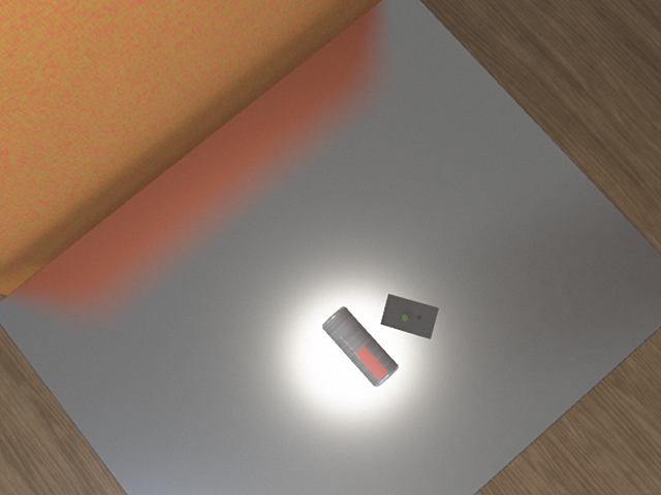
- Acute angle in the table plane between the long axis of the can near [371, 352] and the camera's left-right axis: 48 deg
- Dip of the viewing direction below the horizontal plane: 80 deg
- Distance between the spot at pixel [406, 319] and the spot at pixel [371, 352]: 3.4 inches
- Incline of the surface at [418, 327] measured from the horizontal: 0 deg
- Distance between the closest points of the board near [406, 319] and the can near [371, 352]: 1.0 inches
